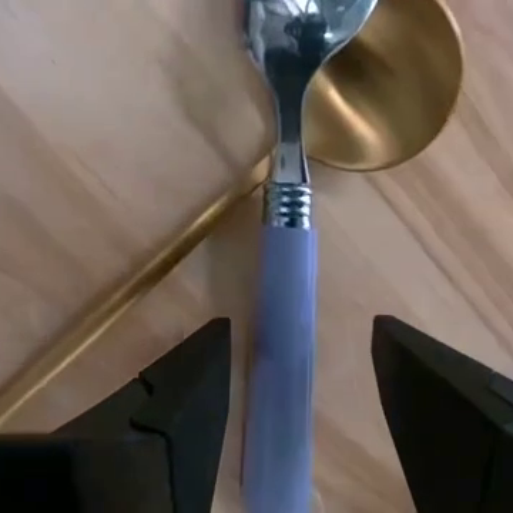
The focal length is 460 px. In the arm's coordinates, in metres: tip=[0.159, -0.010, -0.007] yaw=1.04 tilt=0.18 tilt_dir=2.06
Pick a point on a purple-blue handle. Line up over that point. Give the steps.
Purple-blue handle: pixel (278, 406)
Where the gripper would land: (304, 332)
Error right in the picture ≈ -0.006 m
Error up in the picture ≈ -0.019 m
Picture right, in the arm's axes = (cos(yaw), sin(yaw)) = (cos(1.04), sin(1.04)) = (0.506, 0.862)
Picture up, in the arm's axes = (-sin(yaw), cos(yaw)) = (-0.862, 0.506)
Move = error right × picture right + error up × picture up = -0.006 × (0.506, 0.862) + (-0.019) × (-0.862, 0.506) = (0.013, -0.015) m
Goal = tip + move = (0.159, -0.010) + (0.013, -0.015) = (0.172, -0.025) m
Length of the move = √(0.013² + (-0.015)²) = 0.01985 m
Already lined up (within 0.02 m)? 0.01985 < 0.02, so yes
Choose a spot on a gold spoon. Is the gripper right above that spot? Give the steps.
Gold spoon: pixel (386, 86)
Where the gripper would land: (304, 332)
Error right in the picture ≈ 0.019 m
Error up in the picture ≈ 0.058 m
Picture right, in the arm's axes = (cos(yaw), sin(yaw)) = (cos(1.04), sin(1.04)) = (0.506, 0.862)
Picture up, in the arm's axes = (-sin(yaw), cos(yaw)) = (-0.862, 0.506)
Move = error right × picture right + error up × picture up = 0.019 × (0.506, 0.862) + 0.058 × (-0.862, 0.506) = (-0.040, 0.046) m
Goal = tip + move = (0.159, -0.010) + (-0.040, 0.046) = (0.119, 0.036) m
Length of the move = √((-0.040)² + 0.046²) = 0.061 m
Lined up (within 0.02 m)? 0.061 ≥ 0.02, so no
